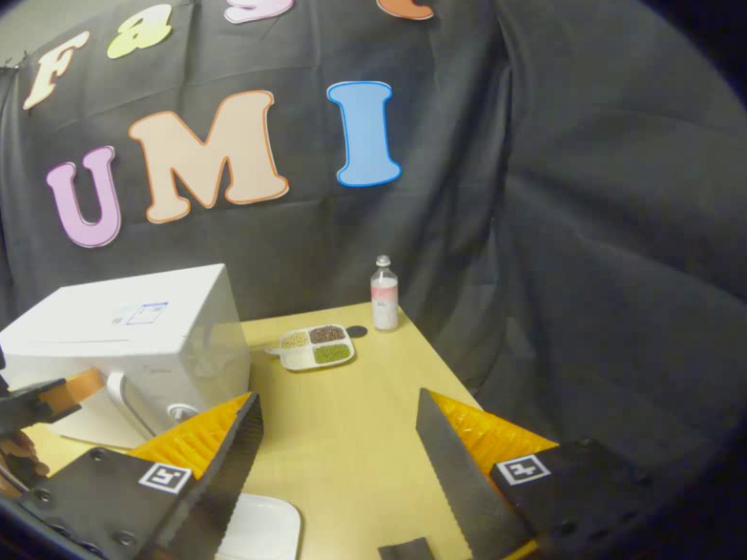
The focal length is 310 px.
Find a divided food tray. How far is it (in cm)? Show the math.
Pixel: (316, 345)
Endpoints: (273, 354), (352, 342)
Size in pixels = √((352 − 273)² + (354 − 342)²) = 80 px
Physical size ≈ 17.4 cm
Depth = focal length × physical size / size in pixels = 310 × 17.4 / 80 = 67.4 cm
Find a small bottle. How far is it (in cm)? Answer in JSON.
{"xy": [383, 292], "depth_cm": 65.0}
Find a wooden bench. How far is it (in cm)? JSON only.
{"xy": [343, 425], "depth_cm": 42.9}
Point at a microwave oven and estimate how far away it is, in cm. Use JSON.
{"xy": [133, 326], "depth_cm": 32.2}
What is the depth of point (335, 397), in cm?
50.0
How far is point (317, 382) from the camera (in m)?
0.546
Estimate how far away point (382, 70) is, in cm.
59.4
